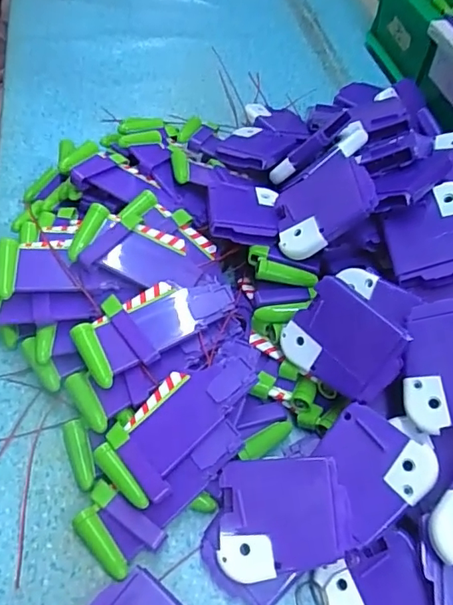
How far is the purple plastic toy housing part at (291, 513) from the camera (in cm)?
23.8
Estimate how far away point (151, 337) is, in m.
0.286
